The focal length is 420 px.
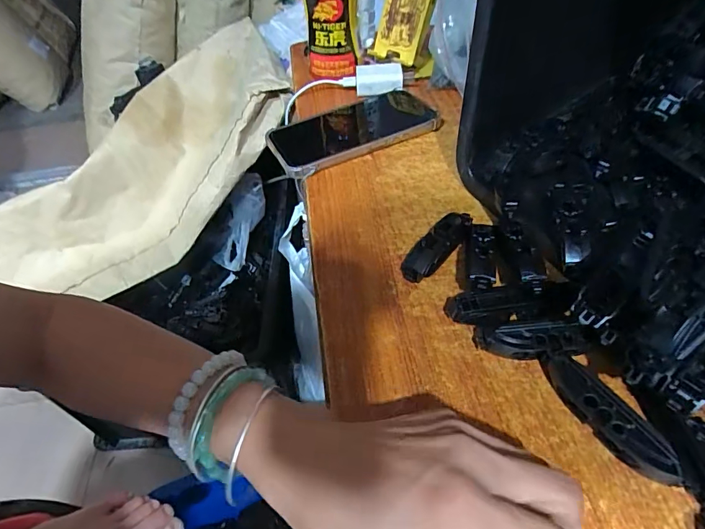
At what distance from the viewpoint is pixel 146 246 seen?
728mm

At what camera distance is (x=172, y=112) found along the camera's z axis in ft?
2.438

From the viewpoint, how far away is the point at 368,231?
342 millimetres

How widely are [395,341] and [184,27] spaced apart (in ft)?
4.561

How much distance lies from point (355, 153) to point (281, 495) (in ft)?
0.987

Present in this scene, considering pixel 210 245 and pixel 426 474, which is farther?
pixel 210 245

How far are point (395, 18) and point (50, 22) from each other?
243.4cm

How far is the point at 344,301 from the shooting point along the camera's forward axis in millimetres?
298

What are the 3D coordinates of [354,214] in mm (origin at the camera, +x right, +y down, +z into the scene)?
(2, -42, 353)

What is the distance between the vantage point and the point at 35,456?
35.35 inches

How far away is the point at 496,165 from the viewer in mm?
319

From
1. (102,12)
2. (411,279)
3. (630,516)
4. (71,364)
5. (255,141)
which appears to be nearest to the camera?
(630,516)

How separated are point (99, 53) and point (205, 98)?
2.439 feet

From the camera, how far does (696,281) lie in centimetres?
21.3

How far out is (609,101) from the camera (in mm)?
345

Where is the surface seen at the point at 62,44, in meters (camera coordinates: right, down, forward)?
(-1.528, -1.159, 2.159)

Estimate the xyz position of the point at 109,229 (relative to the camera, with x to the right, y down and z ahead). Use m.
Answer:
(-0.424, -0.062, 0.726)

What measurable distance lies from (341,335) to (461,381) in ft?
0.257

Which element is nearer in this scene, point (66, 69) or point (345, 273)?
point (345, 273)

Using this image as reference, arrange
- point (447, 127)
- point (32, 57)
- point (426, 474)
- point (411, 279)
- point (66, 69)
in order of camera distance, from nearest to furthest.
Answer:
point (426, 474) → point (411, 279) → point (447, 127) → point (32, 57) → point (66, 69)

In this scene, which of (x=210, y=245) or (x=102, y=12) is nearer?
(x=210, y=245)

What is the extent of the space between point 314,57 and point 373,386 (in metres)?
0.415

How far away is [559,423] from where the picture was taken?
23.5 centimetres
